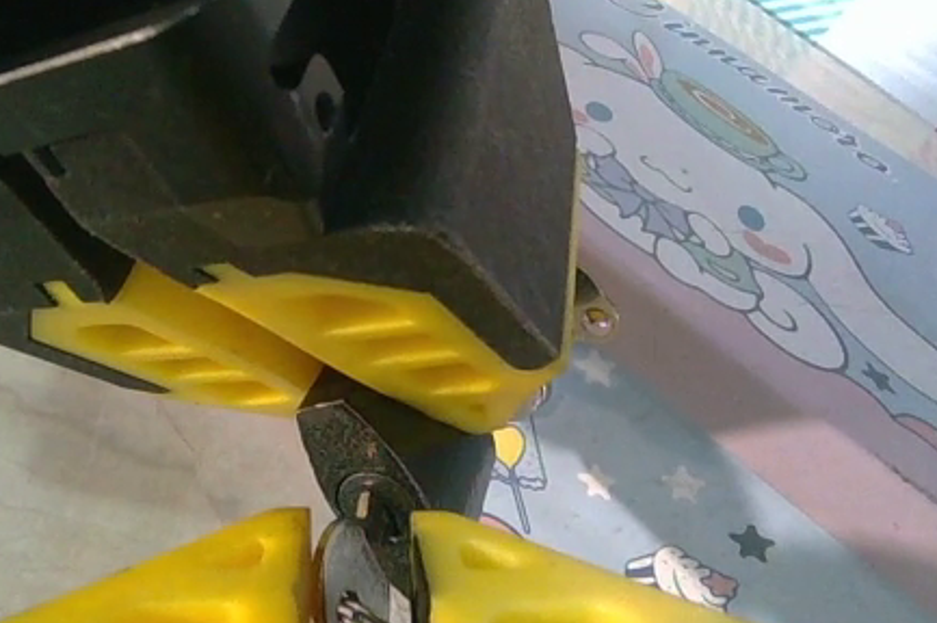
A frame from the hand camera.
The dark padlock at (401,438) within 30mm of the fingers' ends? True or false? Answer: true
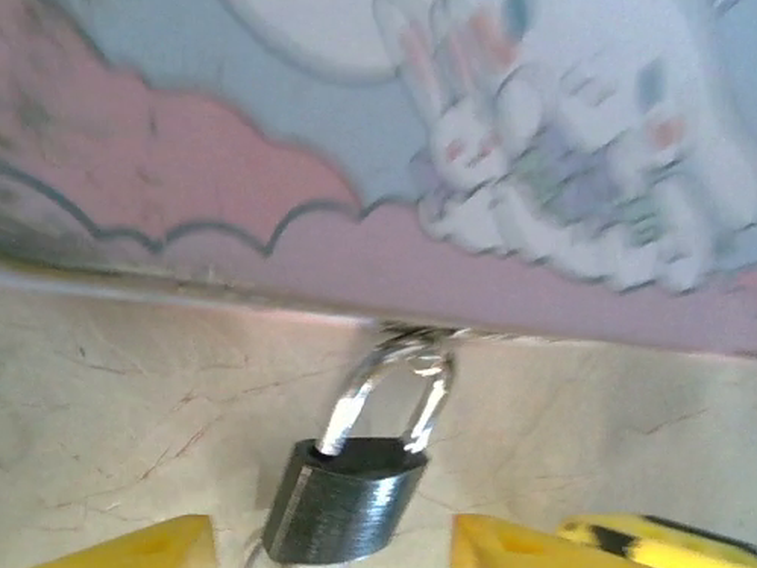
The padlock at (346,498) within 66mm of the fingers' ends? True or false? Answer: true
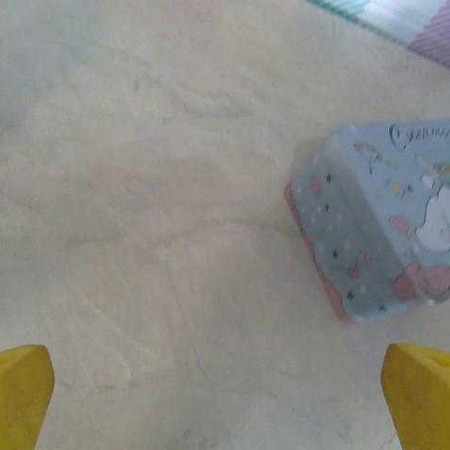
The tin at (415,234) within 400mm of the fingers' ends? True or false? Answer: true
